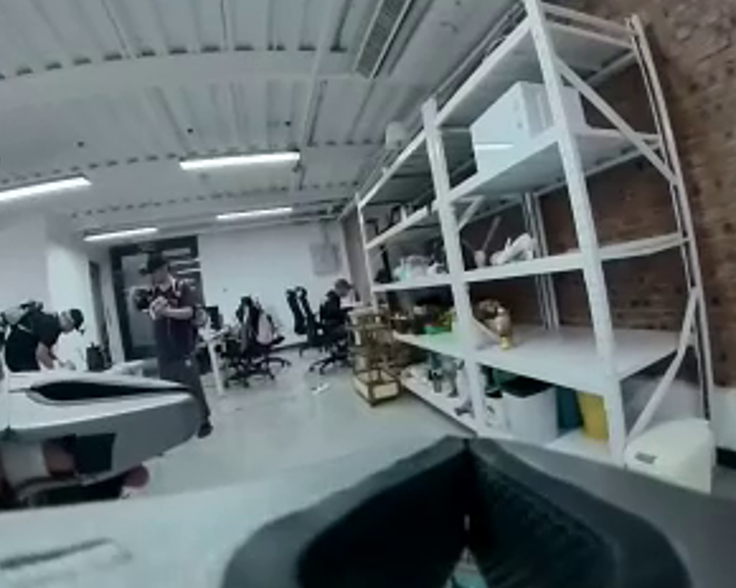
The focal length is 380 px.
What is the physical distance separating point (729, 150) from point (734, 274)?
48.6 centimetres

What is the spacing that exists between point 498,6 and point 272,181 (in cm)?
435.6

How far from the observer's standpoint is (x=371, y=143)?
187.65 inches

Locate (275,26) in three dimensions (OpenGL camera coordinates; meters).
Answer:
(-0.722, 1.783, -2.312)

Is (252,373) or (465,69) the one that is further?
(252,373)

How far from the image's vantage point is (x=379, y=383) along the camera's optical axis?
3429 millimetres

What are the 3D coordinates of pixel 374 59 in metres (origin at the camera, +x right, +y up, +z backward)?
(-0.023, 1.610, -2.393)

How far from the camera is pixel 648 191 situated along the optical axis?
1329 millimetres

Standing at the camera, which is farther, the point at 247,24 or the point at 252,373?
the point at 252,373

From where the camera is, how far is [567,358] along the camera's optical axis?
1378 mm

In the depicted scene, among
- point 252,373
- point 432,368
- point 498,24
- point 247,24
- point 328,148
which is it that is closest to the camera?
point 498,24

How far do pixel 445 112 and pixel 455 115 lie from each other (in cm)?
8.6

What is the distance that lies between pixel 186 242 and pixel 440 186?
16.593 feet

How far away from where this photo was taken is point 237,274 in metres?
5.84

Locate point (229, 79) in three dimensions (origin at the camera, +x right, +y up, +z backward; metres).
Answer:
(-1.078, 1.519, -2.594)

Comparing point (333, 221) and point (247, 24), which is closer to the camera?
point (247, 24)

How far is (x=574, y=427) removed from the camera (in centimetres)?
158.4

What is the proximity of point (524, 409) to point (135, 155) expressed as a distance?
4.64m

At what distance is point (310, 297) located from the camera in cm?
604.1

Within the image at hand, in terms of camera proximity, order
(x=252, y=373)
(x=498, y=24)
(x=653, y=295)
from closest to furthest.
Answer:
(x=653, y=295) → (x=498, y=24) → (x=252, y=373)

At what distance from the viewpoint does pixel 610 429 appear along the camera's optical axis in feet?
3.37

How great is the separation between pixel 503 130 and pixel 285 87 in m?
2.51

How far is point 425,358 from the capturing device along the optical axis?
352.2cm
